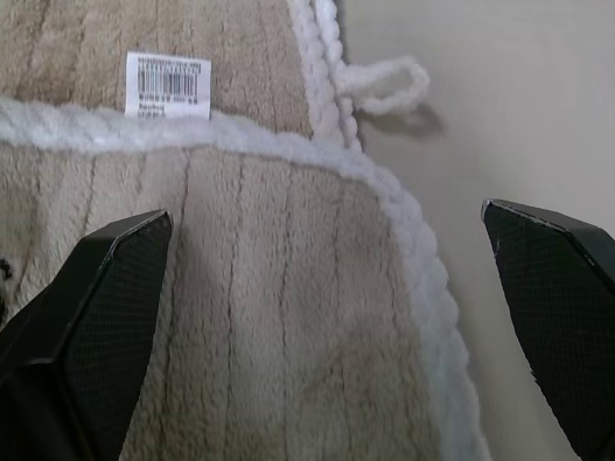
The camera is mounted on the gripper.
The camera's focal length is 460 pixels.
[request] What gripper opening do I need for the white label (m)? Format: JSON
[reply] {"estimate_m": 0.023}
